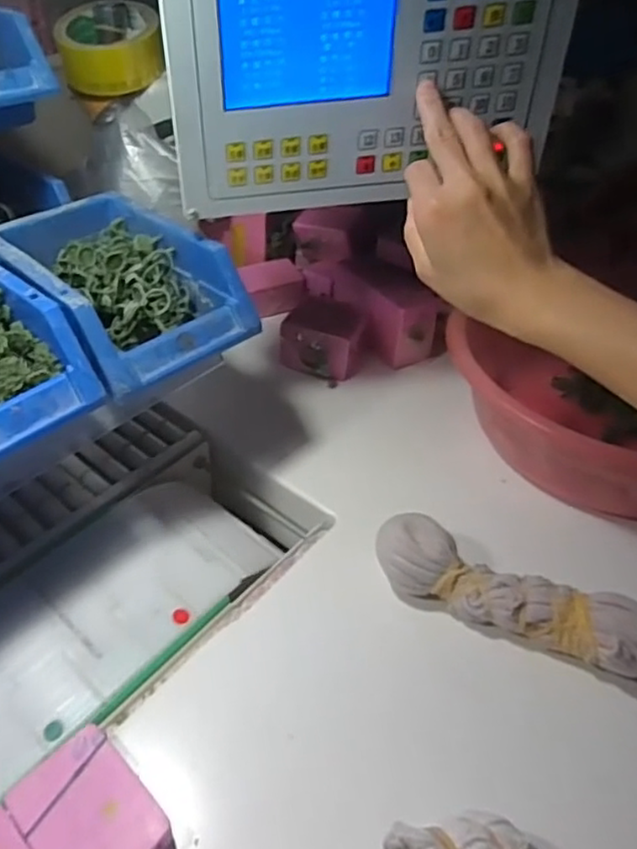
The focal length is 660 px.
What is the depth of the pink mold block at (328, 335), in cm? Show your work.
Endpoints: (331, 299), (331, 383)
Actual size ≈ 8.1 cm
Size in the image = 383 - 299 = 84 px
Depth = focal length * actual size / size in the image = 660 * 8.1 / 84 = 63.6 cm
